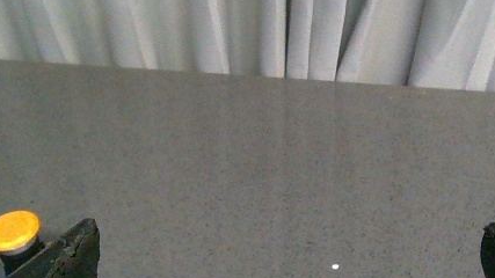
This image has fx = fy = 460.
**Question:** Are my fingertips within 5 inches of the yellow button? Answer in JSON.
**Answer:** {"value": false}

